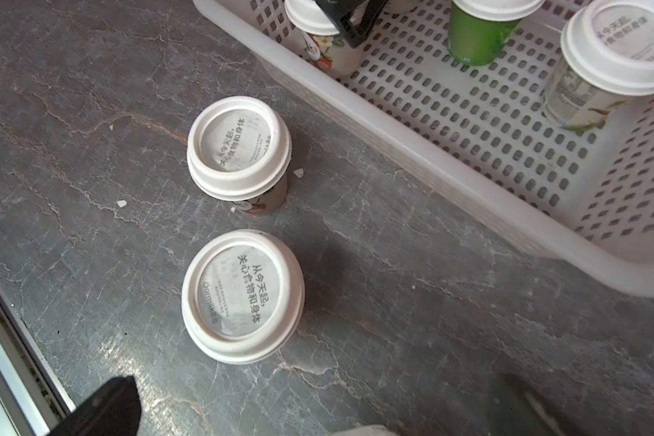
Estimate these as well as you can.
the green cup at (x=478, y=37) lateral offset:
Right: 14 centimeters.
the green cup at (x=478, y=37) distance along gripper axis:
26 centimeters.
